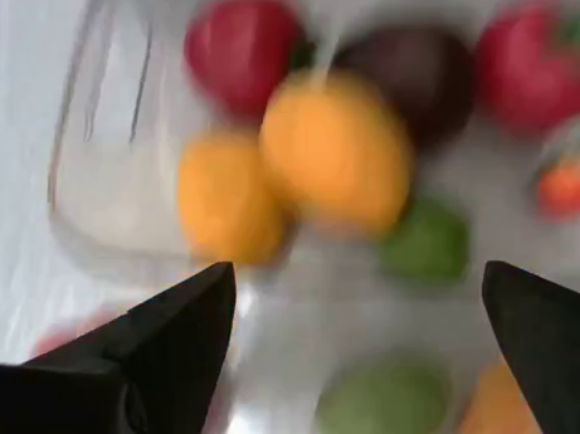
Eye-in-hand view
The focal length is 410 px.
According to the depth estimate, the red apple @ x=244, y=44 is 0.189 m from the camera.
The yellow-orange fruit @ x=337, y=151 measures 0.071 m across.
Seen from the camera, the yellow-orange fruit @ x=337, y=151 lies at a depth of 0.169 m.
